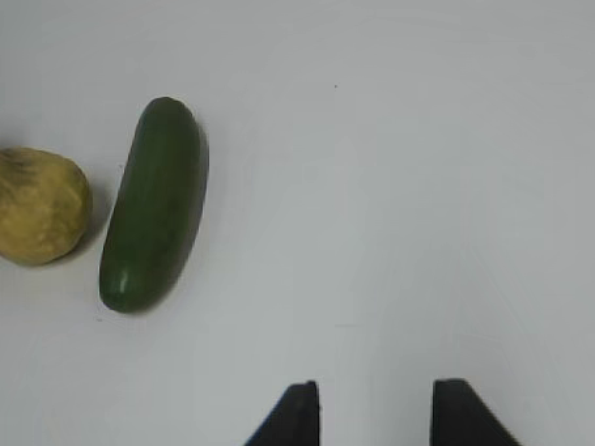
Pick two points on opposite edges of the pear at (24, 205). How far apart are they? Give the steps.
Actual size ≈ 7.2 cm
Edges: (24, 148), (24, 264)
Apparent size = 264 − 148 = 116 px
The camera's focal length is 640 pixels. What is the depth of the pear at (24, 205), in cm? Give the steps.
Distance from the camera = focal length × actual size ÷ apparent size = 640 × 7.2 ÷ 116 = 39.7 cm
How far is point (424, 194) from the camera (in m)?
0.455
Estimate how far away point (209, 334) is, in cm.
39.4
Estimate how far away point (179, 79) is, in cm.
53.1
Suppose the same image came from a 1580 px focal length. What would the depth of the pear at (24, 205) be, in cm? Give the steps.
Distance from the camera = focal length × actual size ÷ apparent size = 1580 × 7.2 ÷ 116 = 98.1 cm
